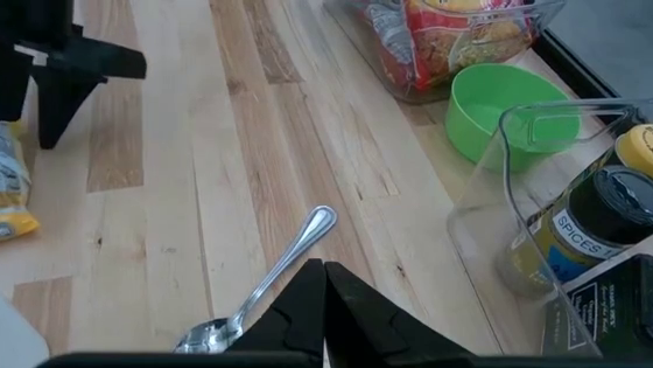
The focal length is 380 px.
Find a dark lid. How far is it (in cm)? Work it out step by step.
Pixel: (617, 198)
Opposite edges: (615, 166), (615, 242)
Apparent size = 242 − 166 = 76 px
Physical size ≈ 4.5 cm
Depth = focal length × physical size ÷ apparent size = 380 × 4.5 ÷ 76 = 22.5 cm
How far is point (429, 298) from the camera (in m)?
0.286
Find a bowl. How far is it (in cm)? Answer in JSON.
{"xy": [492, 87], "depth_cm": 39.9}
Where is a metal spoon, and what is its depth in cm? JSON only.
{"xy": [210, 338], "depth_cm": 23.7}
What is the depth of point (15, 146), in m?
0.305
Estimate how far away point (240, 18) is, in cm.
47.8
